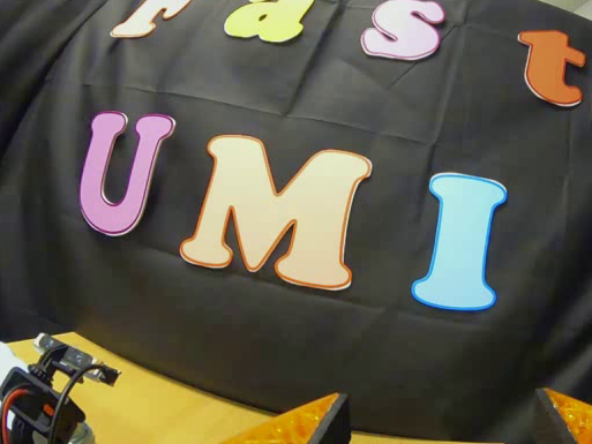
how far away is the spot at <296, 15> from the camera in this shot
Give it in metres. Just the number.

0.852

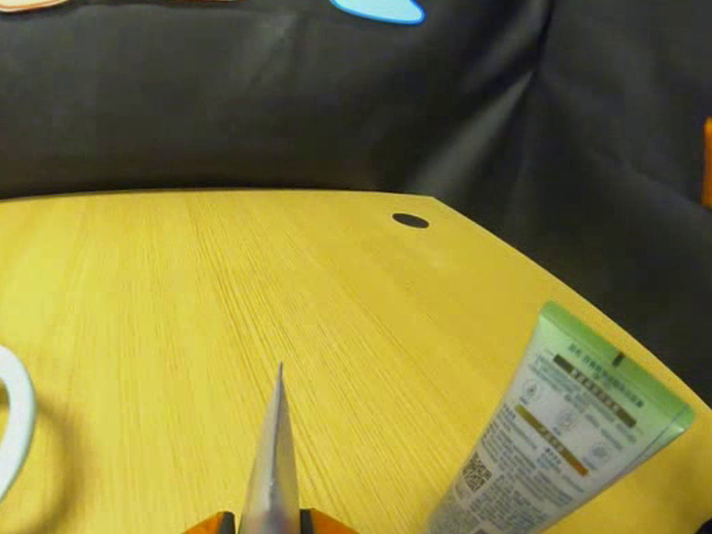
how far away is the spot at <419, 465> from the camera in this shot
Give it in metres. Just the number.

0.217

